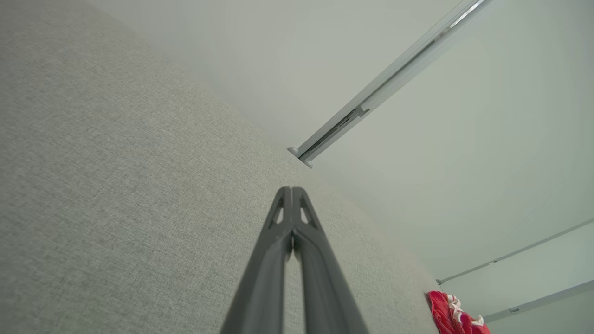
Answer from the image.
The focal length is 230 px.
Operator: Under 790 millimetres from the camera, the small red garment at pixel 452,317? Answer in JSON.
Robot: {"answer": true}
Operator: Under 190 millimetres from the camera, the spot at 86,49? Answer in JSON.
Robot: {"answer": false}
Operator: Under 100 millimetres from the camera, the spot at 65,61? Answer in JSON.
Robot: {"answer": false}
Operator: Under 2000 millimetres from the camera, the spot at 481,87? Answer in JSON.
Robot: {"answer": true}
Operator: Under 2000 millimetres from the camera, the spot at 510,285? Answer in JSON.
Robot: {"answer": true}
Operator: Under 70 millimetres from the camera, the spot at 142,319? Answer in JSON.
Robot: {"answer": false}
